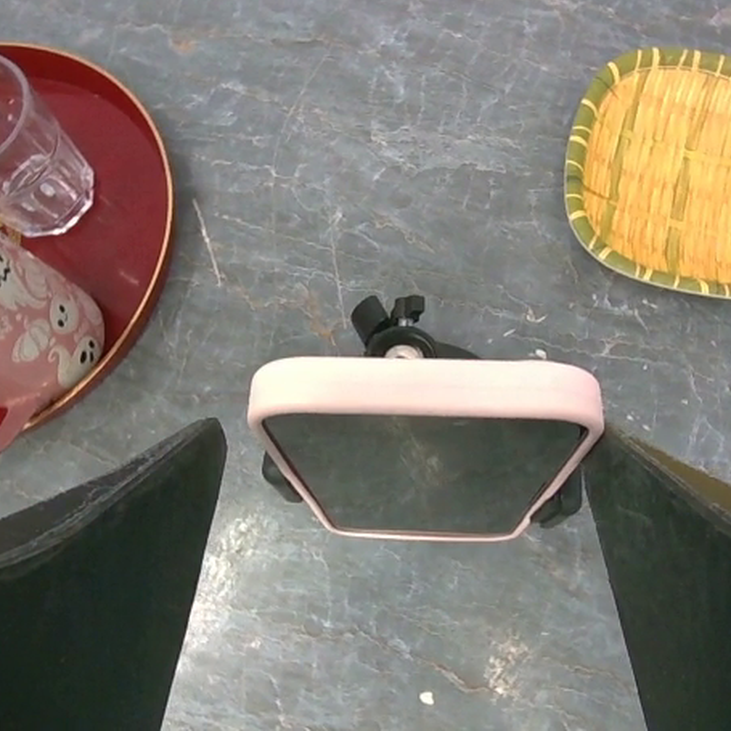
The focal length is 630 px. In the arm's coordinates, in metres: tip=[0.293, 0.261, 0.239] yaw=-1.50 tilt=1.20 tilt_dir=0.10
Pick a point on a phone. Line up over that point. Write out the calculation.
Phone: pixel (426, 449)
Where the gripper would land: (402, 434)
Offset right in the picture ≈ 0.006 m
Offset up in the picture ≈ -0.002 m
Picture right, in the arm's axes = (cos(yaw), sin(yaw)) = (cos(-1.50), sin(-1.50)) = (0.071, -0.997)
Picture up, in the arm's axes = (-sin(yaw), cos(yaw)) = (0.997, 0.071)
Move = offset right × picture right + offset up × picture up = 0.006 × (0.071, -0.997) + (-0.002) × (0.997, 0.071) = (-0.002, -0.006) m
Goal = tip + move = (0.293, 0.261) + (-0.002, -0.006) = (0.291, 0.255) m
Length of the move = √((-0.002)² + (-0.006)²) = 0.006 m
Lined up already (within 0.02 m)? 0.006 < 0.02, so yes
